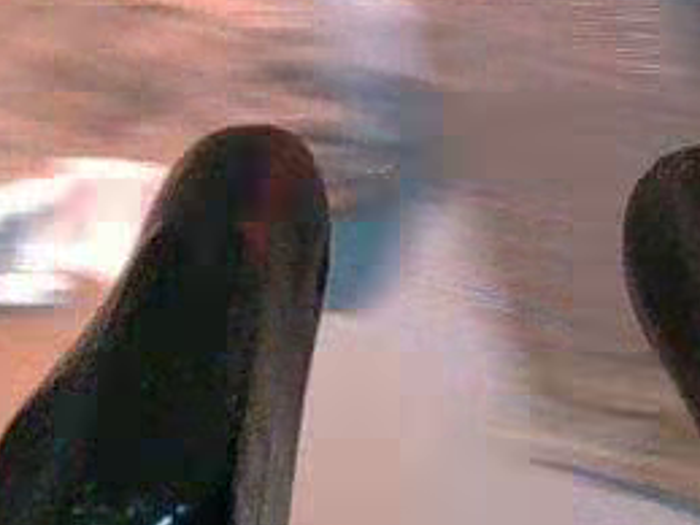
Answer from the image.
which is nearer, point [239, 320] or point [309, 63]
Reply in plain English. When point [239, 320] and point [309, 63] are compared by distance to the camera, the closer is point [239, 320].
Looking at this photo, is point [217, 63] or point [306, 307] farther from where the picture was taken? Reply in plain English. Between point [306, 307] and point [217, 63], the one that lies farther from the camera is point [217, 63].
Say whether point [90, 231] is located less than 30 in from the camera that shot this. yep
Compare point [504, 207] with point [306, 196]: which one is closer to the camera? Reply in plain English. Of point [306, 196] and point [504, 207], the one nearer the lens is point [306, 196].
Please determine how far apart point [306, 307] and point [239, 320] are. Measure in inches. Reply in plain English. distance from point [306, 307] to point [239, 320] is roughly 0.7 in
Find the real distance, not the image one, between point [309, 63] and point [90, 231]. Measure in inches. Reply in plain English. distance from point [309, 63] to point [90, 231] is roughly 5.6 in
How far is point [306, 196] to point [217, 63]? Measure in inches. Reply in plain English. The distance of point [306, 196] from point [217, 63] is about 10.7 in.
